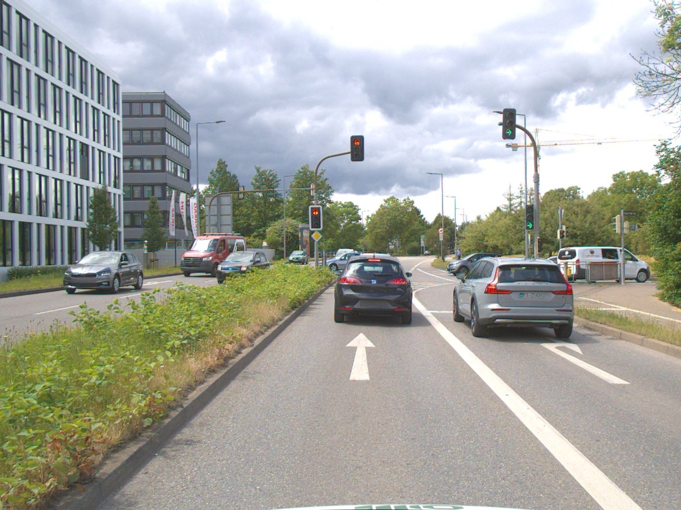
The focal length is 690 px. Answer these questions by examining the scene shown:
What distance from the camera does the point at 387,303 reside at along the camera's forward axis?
1445 cm

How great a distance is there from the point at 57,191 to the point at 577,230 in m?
42.6

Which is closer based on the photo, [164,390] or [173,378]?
[164,390]

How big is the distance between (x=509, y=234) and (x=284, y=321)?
59033 millimetres

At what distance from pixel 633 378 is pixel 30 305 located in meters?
17.1

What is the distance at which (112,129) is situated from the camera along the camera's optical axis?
2649 inches

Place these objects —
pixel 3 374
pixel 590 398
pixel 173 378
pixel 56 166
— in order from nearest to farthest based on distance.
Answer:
pixel 3 374
pixel 173 378
pixel 590 398
pixel 56 166

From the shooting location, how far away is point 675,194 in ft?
73.4

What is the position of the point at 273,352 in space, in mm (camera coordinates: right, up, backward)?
(-1036, -1448, -10793)

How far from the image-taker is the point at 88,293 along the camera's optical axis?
24.9 meters

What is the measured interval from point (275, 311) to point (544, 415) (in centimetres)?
839

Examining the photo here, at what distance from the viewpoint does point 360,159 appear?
32.3m

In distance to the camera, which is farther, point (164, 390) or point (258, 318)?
point (258, 318)

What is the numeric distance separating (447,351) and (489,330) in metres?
1.78

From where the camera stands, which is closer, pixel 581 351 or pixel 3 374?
pixel 3 374

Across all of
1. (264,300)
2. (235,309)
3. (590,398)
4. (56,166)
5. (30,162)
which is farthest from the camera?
(56,166)

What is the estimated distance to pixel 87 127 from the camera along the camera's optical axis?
61035 millimetres

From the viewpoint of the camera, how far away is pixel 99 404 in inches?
218

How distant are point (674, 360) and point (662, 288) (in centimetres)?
1584

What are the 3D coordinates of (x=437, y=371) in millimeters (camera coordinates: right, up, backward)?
(1302, -1484, -9163)

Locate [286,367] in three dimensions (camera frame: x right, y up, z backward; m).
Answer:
(-0.73, -1.46, -9.35)

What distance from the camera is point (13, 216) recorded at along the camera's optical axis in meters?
47.9

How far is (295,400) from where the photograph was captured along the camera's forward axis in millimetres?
7407
